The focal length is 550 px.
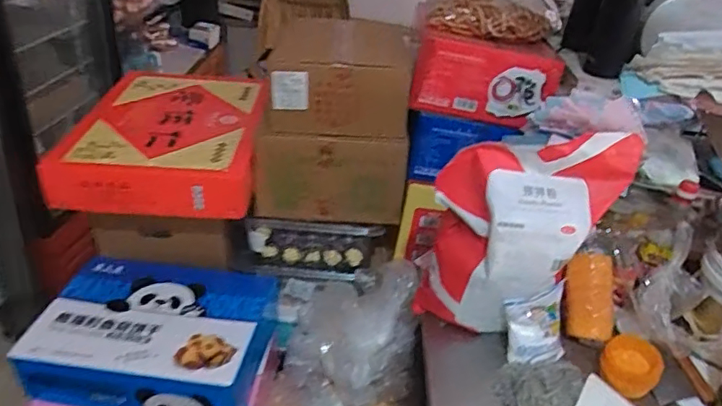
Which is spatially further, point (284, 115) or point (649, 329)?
point (284, 115)

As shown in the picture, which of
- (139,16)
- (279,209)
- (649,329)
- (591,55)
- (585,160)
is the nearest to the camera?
(585,160)

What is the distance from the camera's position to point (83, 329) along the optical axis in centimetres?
101.6

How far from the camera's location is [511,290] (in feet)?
2.77

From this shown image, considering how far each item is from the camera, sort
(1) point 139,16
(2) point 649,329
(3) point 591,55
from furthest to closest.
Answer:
(1) point 139,16, (3) point 591,55, (2) point 649,329

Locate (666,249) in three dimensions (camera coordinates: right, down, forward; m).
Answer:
(0.589, 0.090, 1.063)

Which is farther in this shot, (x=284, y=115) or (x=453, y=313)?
(x=284, y=115)

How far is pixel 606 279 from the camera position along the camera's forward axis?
939mm

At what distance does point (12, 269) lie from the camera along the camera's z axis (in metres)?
1.91

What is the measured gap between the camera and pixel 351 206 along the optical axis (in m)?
1.12

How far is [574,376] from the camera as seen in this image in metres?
0.85

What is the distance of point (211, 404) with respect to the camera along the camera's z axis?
949 mm

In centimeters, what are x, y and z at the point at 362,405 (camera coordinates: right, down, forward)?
(0.2, 39.4, 107.4)

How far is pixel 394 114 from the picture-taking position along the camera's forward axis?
1050 millimetres

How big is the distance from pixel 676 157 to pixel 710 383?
0.45m

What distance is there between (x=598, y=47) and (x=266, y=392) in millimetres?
949

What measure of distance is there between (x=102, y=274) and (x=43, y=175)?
0.25 meters

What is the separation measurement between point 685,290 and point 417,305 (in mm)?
444

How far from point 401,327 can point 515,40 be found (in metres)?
0.61

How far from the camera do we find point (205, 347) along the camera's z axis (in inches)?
38.62

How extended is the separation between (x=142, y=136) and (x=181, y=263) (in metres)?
0.28

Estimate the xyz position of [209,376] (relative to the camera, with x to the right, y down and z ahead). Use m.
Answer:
(-0.256, 0.293, 0.934)

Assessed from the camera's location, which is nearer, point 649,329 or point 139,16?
point 649,329
